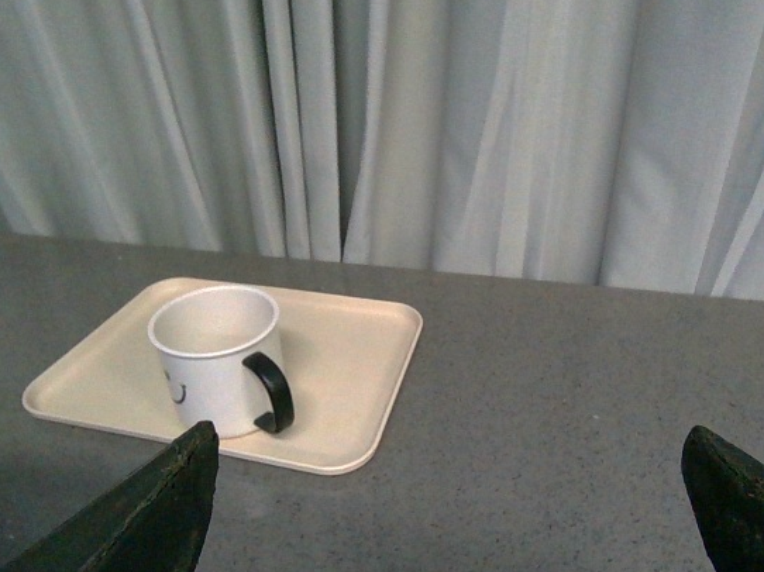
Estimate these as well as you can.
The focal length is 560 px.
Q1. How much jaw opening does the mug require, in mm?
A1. Approx. 84mm.

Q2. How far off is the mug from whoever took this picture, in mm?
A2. Approx. 458mm.

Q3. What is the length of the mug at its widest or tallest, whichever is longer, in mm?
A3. Approx. 119mm.

